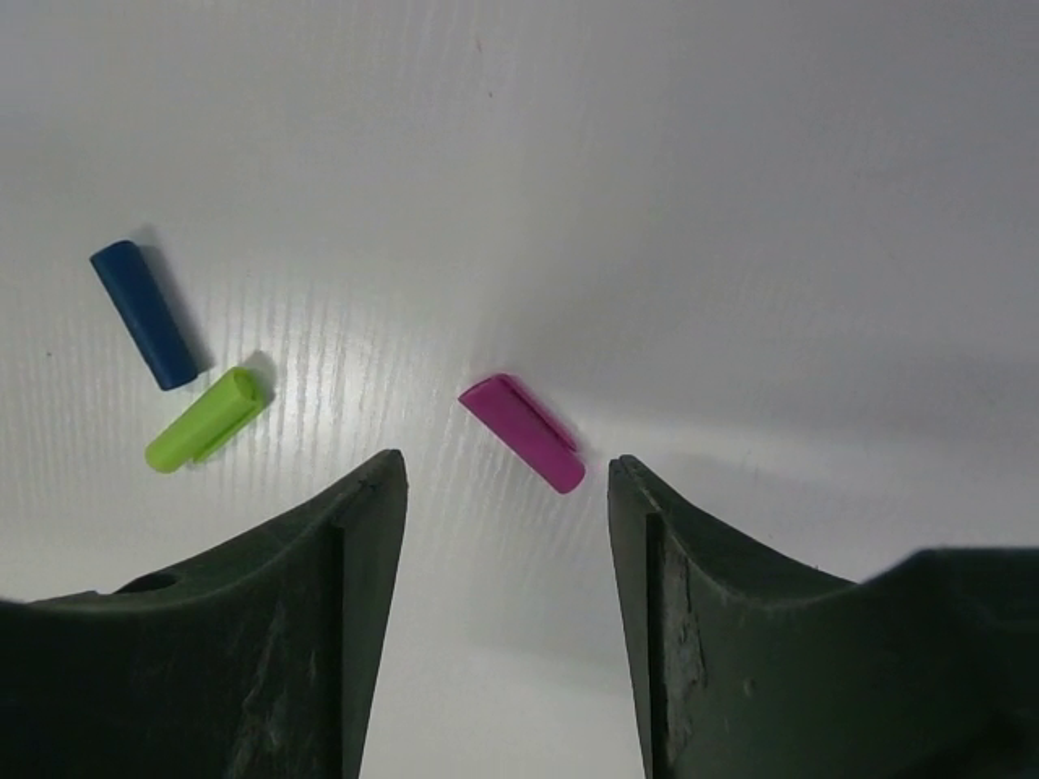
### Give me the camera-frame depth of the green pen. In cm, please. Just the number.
18.1

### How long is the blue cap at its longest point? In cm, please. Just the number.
4.1

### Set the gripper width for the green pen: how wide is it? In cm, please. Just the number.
1.5

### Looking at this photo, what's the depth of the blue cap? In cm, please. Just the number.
16.9

